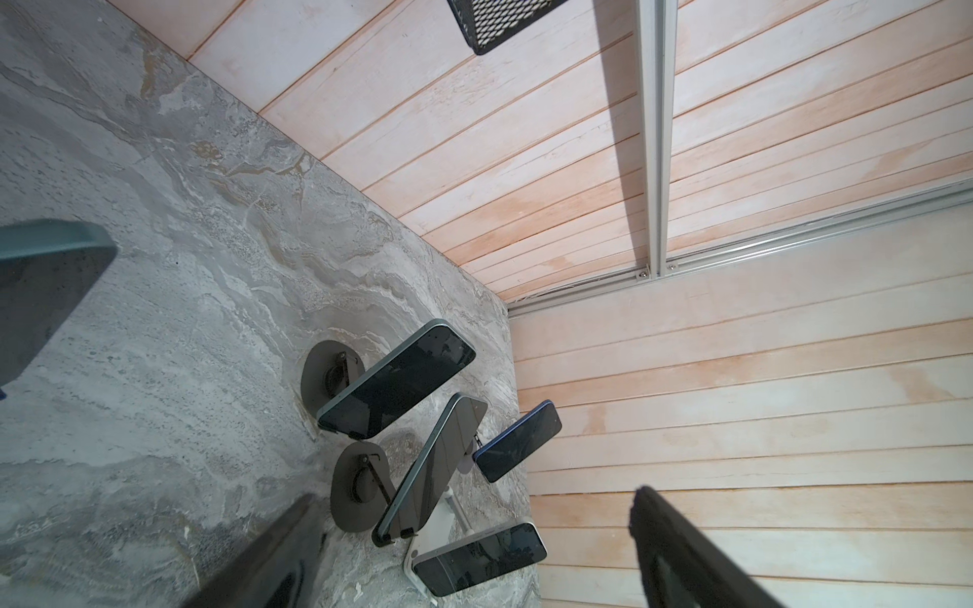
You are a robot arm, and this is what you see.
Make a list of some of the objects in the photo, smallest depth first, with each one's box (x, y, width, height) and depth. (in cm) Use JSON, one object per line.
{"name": "smartphone", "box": [316, 319, 160, 121], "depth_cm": 30.6}
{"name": "smartphone", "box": [372, 393, 116, 154], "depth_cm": 33.0}
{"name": "gray phone stand", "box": [330, 441, 65, 92], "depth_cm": 36.2}
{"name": "gray phone stand", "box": [301, 340, 64, 83], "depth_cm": 36.3}
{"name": "smartphone", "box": [413, 518, 134, 79], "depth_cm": 39.2}
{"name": "white phone stand", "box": [403, 486, 69, 120], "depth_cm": 46.3}
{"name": "smartphone", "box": [473, 400, 89, 83], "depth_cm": 52.7}

